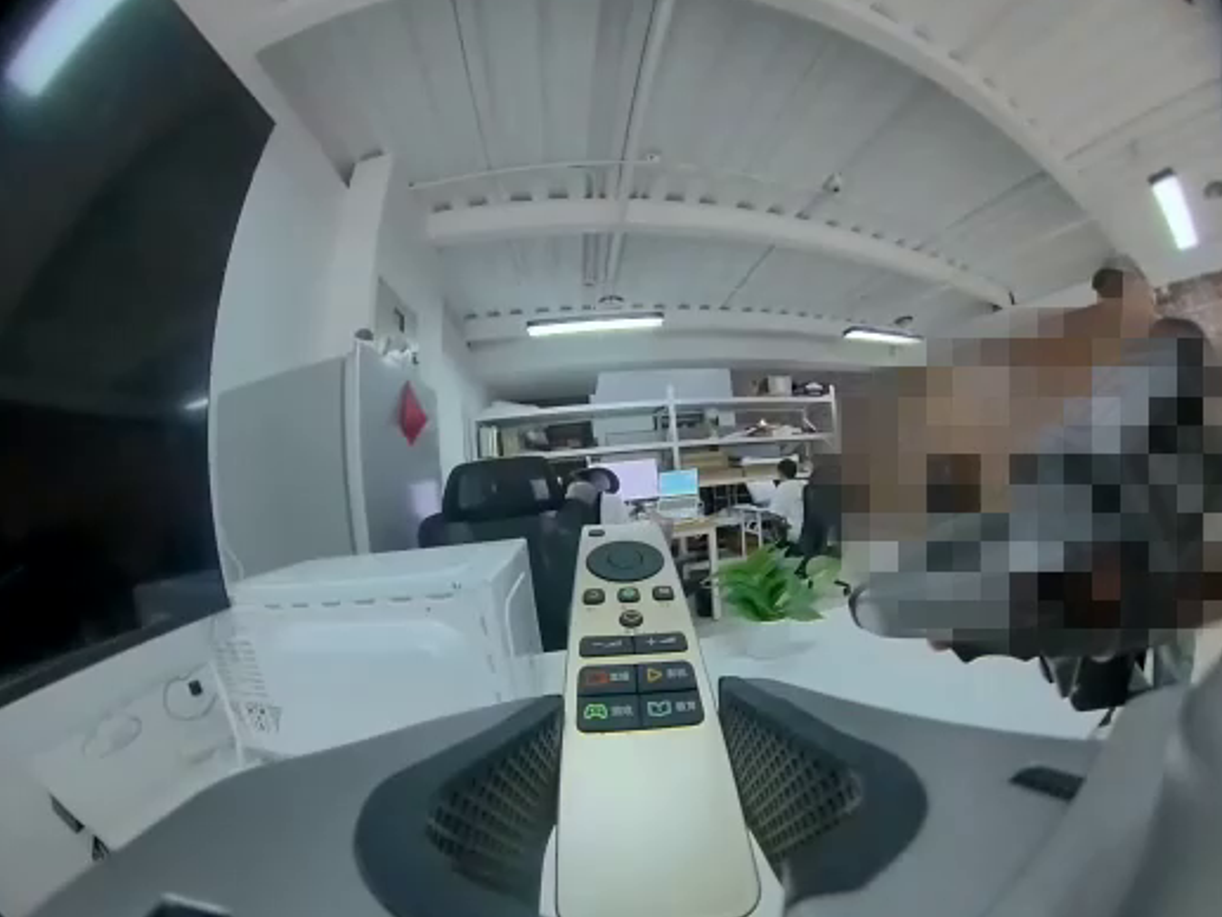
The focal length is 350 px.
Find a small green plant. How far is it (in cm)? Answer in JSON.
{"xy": [762, 587], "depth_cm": 62.1}
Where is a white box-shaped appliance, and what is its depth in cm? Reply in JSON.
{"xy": [346, 648], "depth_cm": 30.6}
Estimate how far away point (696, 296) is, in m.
3.346
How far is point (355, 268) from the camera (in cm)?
116.2
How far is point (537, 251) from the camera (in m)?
2.379
